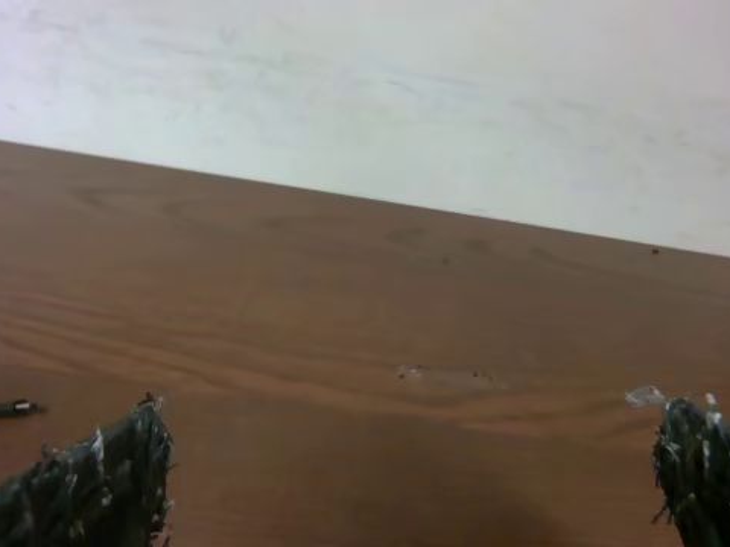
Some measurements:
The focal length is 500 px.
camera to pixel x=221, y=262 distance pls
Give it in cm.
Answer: 44.8
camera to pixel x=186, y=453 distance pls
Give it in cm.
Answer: 27.9
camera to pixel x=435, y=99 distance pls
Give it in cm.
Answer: 53.6
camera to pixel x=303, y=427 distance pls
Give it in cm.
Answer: 30.2
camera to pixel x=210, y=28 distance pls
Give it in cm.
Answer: 52.7
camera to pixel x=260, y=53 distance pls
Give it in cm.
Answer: 53.4
